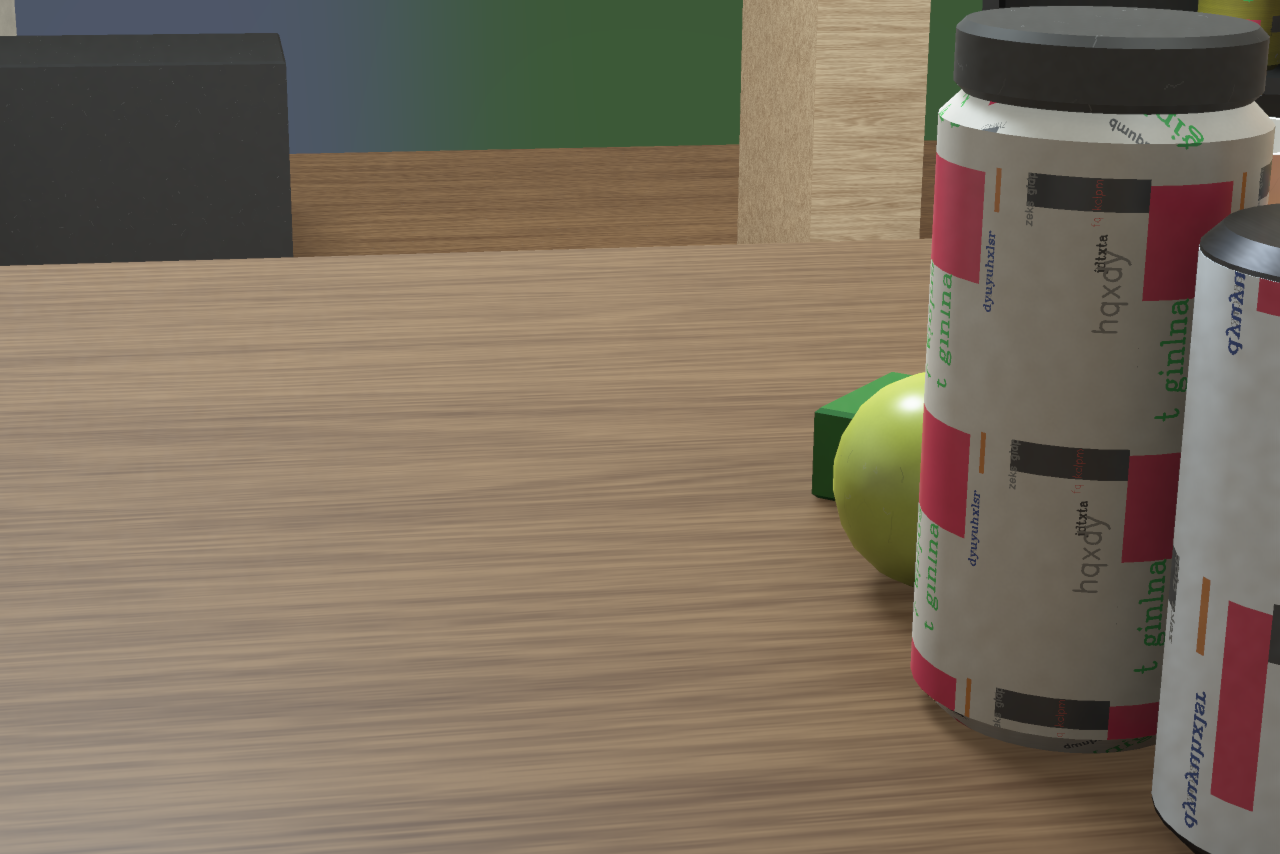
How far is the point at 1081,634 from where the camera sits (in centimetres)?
44.9

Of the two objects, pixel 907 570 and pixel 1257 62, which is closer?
pixel 1257 62

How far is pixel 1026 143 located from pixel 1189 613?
3.83 inches

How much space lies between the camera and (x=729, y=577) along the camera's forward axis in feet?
1.848

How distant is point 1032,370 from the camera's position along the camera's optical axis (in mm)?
437

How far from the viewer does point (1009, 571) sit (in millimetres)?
451

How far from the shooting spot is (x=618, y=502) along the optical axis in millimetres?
620

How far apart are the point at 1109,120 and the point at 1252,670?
0.110 meters

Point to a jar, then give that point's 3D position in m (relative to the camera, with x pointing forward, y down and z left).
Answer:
(1069, 355), at (0.433, -0.014, -0.086)

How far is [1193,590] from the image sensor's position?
40.6 cm

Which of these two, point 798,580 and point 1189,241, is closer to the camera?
point 1189,241

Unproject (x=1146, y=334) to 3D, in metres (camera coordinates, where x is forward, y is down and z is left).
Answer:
(0.431, -0.019, -0.101)

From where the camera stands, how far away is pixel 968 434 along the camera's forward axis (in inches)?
17.77

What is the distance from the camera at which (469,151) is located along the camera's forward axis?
5010mm

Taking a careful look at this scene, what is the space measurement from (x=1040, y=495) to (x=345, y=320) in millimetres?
431

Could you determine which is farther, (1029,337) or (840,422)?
(840,422)

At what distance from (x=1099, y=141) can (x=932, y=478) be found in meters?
0.085

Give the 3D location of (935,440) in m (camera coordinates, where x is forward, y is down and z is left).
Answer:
(0.463, 0.003, -0.064)
